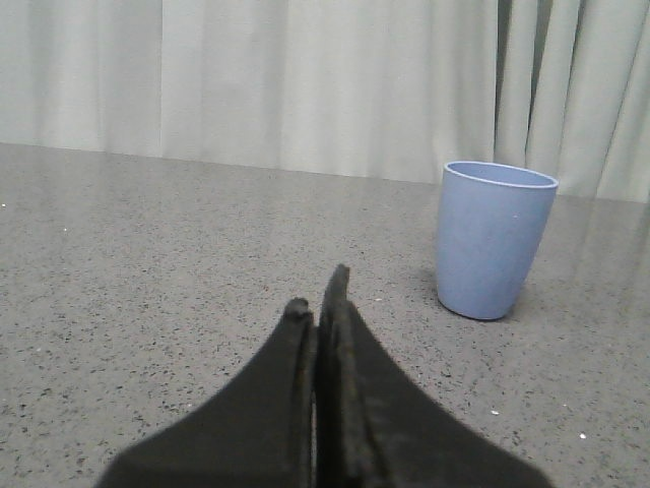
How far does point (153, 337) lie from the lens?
0.999 ft

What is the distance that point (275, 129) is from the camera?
0.772 m

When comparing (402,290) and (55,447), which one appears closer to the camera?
(55,447)

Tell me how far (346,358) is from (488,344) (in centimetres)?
27.7

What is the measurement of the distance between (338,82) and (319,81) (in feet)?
0.096

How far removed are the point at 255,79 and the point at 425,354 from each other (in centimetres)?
54.3

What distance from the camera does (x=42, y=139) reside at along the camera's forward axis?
766 millimetres

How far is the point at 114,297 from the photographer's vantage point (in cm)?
34.6

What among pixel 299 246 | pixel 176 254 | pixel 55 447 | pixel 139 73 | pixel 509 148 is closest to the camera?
pixel 55 447

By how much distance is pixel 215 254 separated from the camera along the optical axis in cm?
43.7

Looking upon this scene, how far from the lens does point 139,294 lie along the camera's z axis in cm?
35.5

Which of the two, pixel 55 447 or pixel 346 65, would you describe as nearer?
pixel 55 447

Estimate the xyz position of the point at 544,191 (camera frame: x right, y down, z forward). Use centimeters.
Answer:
(14.2, -1.9, 32.6)

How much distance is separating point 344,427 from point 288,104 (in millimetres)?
721

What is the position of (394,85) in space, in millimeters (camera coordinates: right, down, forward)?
(103, -204, 752)

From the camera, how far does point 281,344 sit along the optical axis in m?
0.096

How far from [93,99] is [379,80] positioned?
0.426 meters

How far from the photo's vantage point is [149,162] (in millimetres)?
745

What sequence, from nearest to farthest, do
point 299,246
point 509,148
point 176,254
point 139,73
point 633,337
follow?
point 633,337
point 176,254
point 299,246
point 139,73
point 509,148

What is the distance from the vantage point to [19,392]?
0.808 feet

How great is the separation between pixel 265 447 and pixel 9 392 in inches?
9.56

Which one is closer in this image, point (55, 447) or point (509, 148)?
point (55, 447)

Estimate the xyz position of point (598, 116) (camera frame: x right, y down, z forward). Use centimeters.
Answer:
(42.3, -16.3, 78.0)
